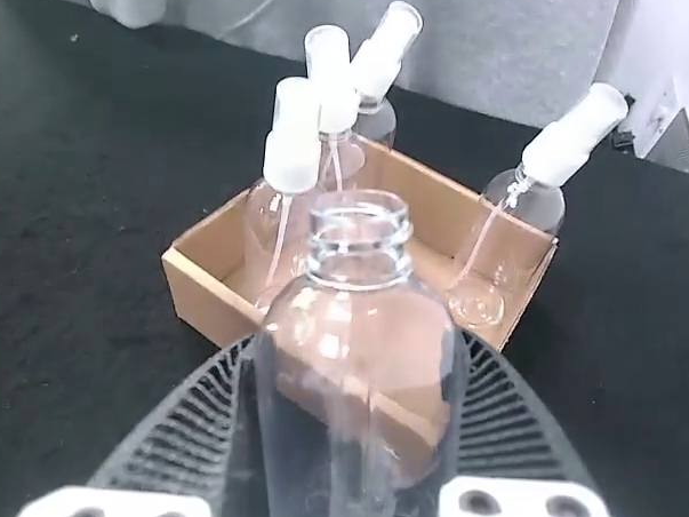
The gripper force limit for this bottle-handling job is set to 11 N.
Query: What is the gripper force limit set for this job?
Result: The gripper force limit for this job is 11 N.
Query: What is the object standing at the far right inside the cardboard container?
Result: A clear spray bottle
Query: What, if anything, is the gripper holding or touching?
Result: The gripper is holding a clear bottle without a cap.
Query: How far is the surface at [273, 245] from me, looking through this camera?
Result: 234 millimeters
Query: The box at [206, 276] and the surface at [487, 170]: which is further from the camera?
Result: the surface at [487, 170]
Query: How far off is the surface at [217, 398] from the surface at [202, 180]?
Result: 271 millimeters
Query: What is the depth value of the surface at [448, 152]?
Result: 394 millimeters
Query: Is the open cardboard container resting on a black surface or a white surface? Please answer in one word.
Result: Black
